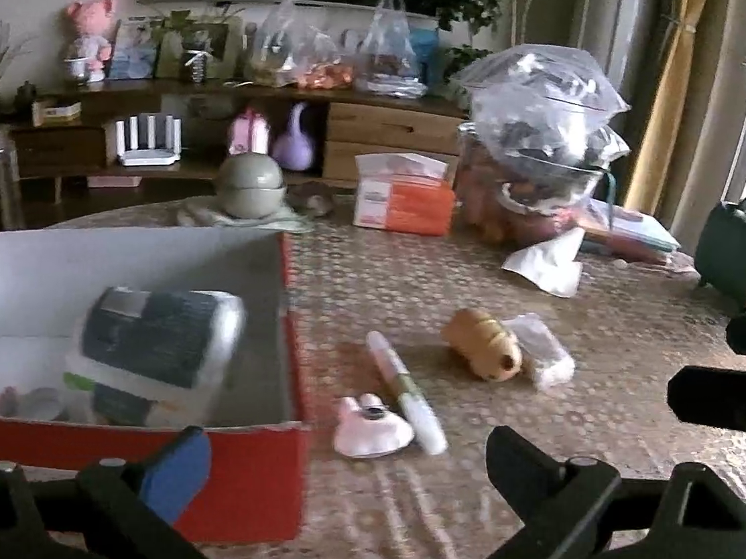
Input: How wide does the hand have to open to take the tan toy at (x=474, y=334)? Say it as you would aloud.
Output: four centimetres
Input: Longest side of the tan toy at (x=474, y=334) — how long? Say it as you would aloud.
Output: eight centimetres
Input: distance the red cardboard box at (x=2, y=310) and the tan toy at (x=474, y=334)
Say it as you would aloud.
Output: forty-two centimetres
